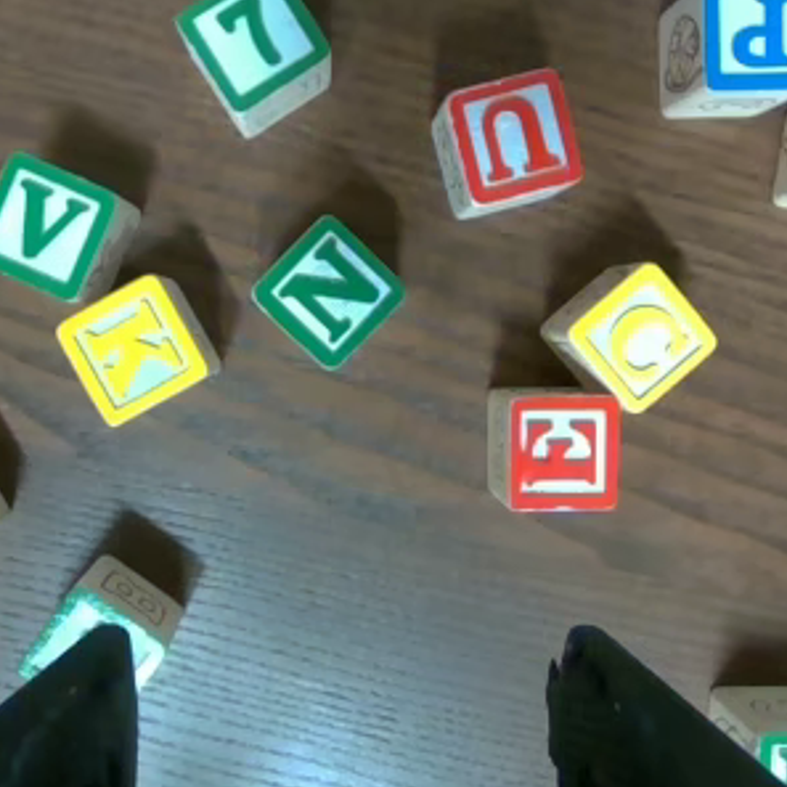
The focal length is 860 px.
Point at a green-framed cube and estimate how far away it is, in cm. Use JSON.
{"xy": [327, 290], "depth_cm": 22.1}
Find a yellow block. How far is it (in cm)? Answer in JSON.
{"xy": [639, 335], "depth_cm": 22.3}
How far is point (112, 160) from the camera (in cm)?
24.7
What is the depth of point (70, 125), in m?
0.25
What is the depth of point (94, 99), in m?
0.25
